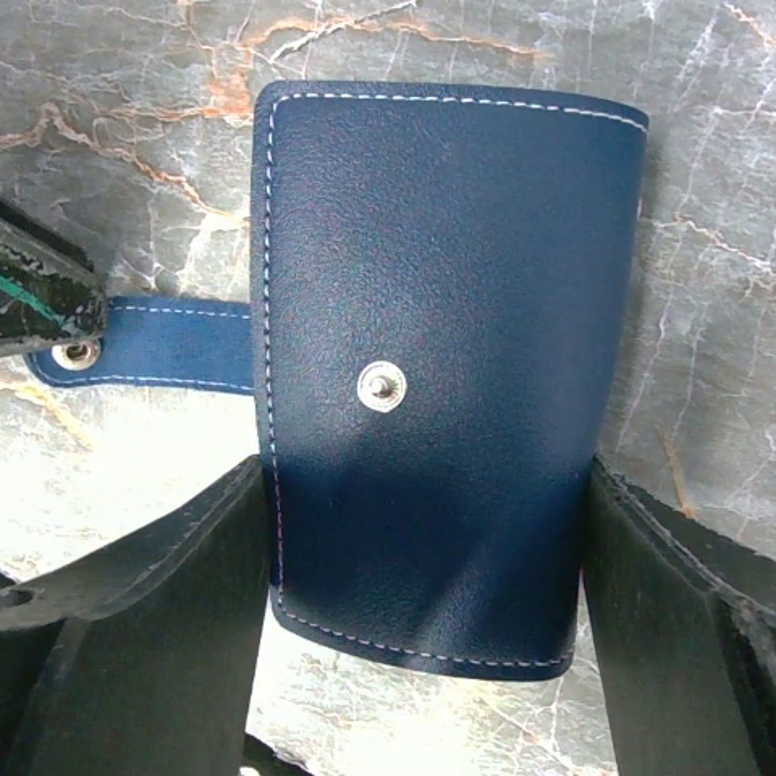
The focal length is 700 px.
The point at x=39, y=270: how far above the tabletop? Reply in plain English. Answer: Relative to the tabletop, the height of the point at x=39, y=270 is 2.9 cm.
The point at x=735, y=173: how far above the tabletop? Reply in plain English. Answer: The point at x=735, y=173 is 0.0 cm above the tabletop.
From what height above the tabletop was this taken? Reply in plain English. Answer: The lens's height over the tabletop is 15.3 cm.
